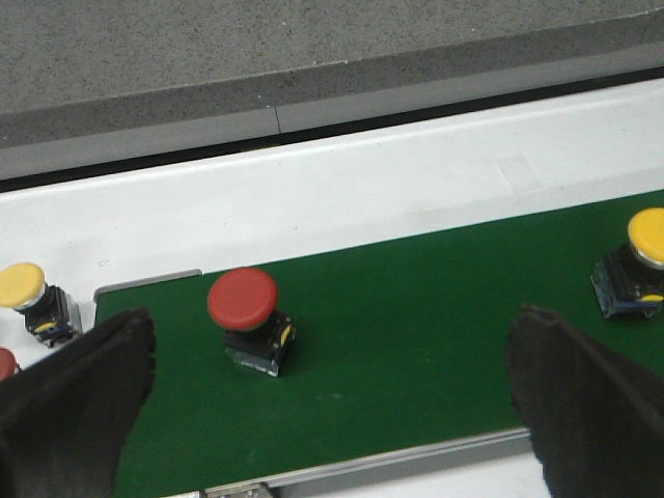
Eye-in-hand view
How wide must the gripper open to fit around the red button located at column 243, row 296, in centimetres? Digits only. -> 3.8
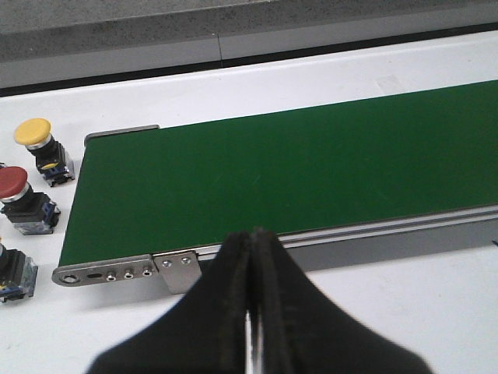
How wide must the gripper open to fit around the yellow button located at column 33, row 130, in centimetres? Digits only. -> 3.6
